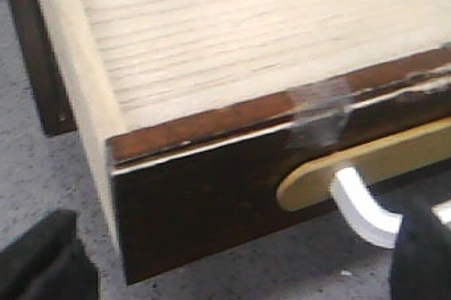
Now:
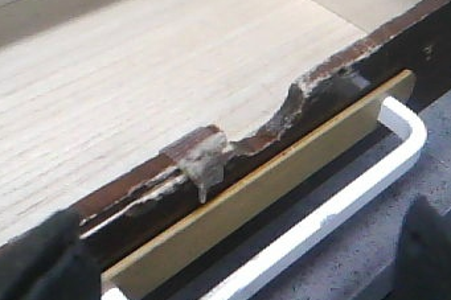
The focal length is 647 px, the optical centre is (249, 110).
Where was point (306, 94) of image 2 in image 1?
out of view
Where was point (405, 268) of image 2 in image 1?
on the gripper
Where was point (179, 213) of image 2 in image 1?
[434, 114]
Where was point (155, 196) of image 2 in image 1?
[427, 89]
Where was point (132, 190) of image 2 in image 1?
[410, 76]
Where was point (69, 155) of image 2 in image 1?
[306, 28]
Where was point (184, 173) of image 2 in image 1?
out of view
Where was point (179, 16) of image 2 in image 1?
out of view
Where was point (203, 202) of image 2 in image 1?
out of view
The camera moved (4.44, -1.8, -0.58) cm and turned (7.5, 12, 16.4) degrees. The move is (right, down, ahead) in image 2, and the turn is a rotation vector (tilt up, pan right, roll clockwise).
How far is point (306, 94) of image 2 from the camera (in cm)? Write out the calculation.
Match in image 1: out of view, so can't triangulate
Depth by eye ≈ 25.6 cm
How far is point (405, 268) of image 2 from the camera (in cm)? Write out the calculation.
Match in image 1: it moves with the camera, so can't triangulate
Depth by eye ≈ 10.8 cm
